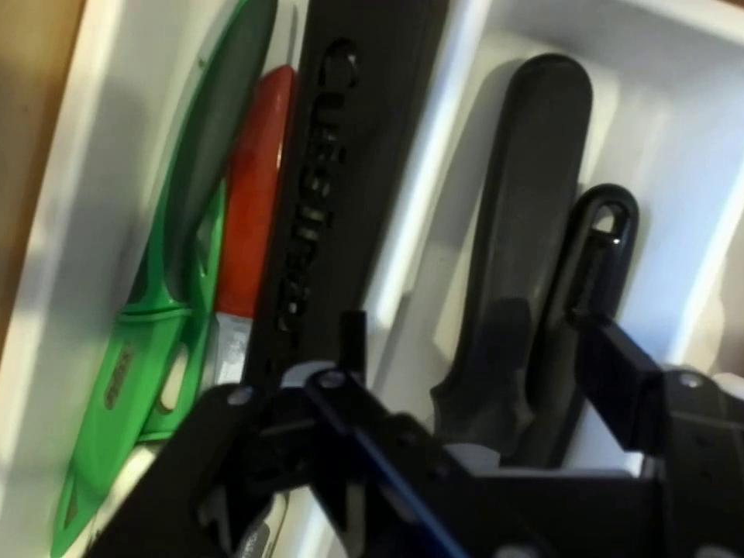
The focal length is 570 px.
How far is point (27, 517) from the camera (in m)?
0.186
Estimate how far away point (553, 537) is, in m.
0.082
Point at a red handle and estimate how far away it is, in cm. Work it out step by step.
Position in the image: (255, 194)
Edge pixels: (232, 313), (269, 73)
Apparent span = sqrt((269 - 232)^2 + (313 - 73)^2) = 243 px
Actual span: about 8.3 cm
Distance from the camera = focal length * actual span / apparent span = 570 * 8.3 / 243 = 19.5 cm
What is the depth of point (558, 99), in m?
0.188
